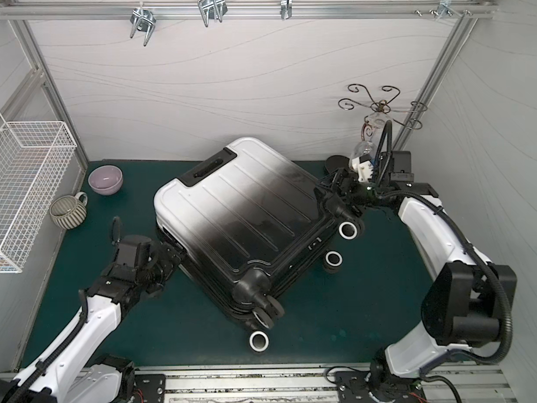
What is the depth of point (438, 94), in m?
1.010
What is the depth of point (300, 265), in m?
0.824
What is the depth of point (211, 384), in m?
0.764
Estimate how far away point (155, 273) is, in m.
0.728
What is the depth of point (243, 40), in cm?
92.4
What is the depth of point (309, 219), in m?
0.800
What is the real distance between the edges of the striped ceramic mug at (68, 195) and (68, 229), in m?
0.122
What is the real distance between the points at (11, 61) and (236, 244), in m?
0.796
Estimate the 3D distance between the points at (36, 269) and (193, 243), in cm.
52.2
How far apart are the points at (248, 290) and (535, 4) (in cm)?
88.9
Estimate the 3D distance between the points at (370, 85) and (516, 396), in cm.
89.3
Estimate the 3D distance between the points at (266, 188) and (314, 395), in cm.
51.0
